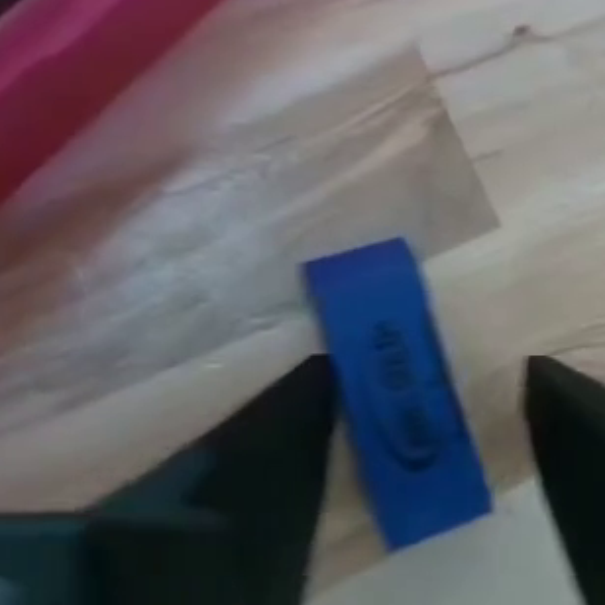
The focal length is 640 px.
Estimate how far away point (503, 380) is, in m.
0.10
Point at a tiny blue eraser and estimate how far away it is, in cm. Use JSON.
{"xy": [395, 389], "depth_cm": 9.1}
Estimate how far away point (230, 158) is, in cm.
10.0
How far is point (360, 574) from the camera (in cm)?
9.1
